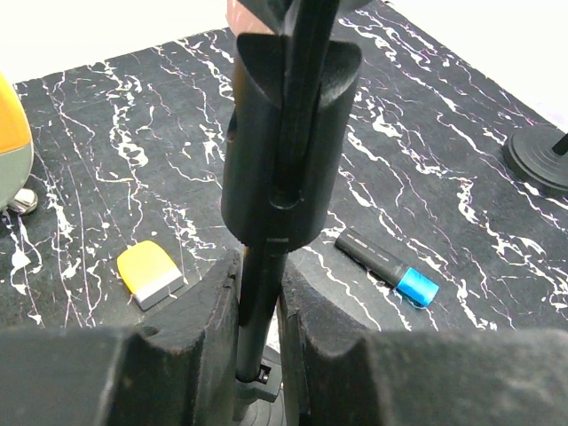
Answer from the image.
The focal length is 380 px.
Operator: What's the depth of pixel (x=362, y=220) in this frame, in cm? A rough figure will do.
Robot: 42
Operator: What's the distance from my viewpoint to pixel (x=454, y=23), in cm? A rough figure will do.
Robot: 67
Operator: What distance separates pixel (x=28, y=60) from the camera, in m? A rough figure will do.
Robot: 0.47
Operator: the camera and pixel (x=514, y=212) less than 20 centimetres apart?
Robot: nope
